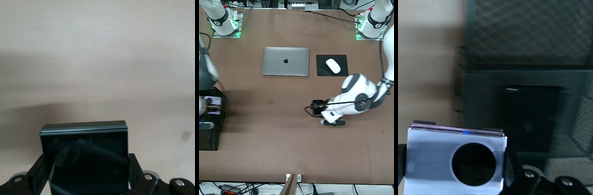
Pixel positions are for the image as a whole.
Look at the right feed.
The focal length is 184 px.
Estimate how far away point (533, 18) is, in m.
0.310
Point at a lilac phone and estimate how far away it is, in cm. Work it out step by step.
Pixel: (457, 162)
Endpoints: (406, 159), (503, 166)
Span in pixels = √((503 - 406)² + (166 - 159)²) = 97 px
True span ≈ 7.3 cm
Depth = focal length × true span / span in pixels = 184 × 7.3 / 97 = 13.8 cm
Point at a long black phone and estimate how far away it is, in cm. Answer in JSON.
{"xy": [532, 116], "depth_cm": 23.0}
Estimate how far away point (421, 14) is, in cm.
29.2
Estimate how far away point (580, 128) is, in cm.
37.2
